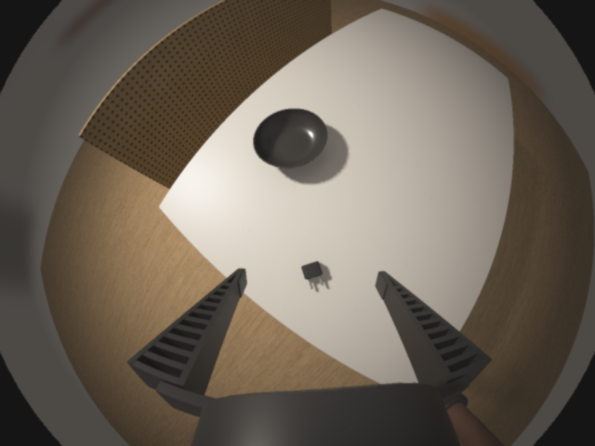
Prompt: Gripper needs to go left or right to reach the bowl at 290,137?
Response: Left, no doubt.

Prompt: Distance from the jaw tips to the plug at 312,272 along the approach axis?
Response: Estimated 16.6 cm.

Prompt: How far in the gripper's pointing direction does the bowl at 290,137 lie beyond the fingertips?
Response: Looks like 31.3 cm.

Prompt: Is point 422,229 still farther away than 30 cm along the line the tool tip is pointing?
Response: Nope.

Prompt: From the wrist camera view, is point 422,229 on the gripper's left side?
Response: Nope.

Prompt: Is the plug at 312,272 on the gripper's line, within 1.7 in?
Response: Nope.

